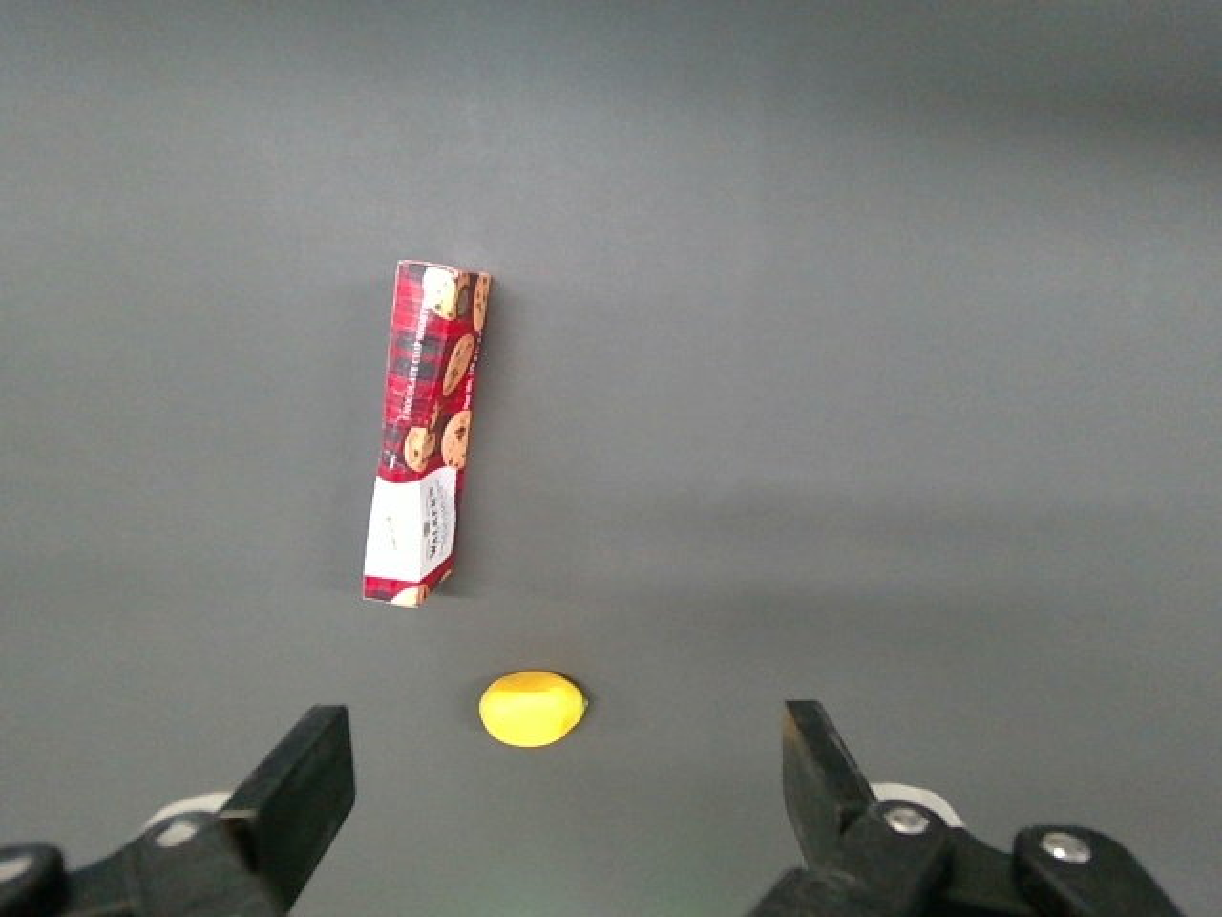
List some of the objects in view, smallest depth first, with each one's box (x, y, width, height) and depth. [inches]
1. red cookie box: [363, 260, 128, 346], 18.7 in
2. yellow lemon: [479, 671, 107, 76], 22.6 in

